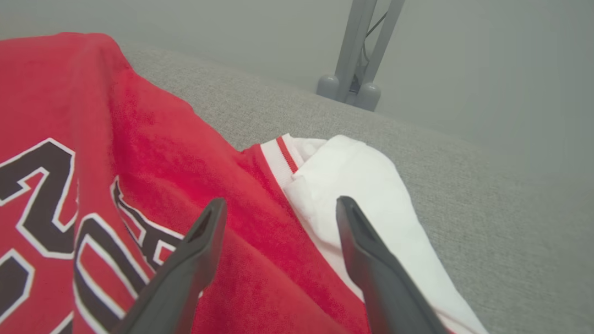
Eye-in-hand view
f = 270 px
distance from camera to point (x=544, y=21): 35.2 cm
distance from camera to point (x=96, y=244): 10.4 cm
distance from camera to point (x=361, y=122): 25.0 cm
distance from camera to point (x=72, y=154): 14.5 cm
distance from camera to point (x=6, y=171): 13.1 cm
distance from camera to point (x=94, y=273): 9.8 cm
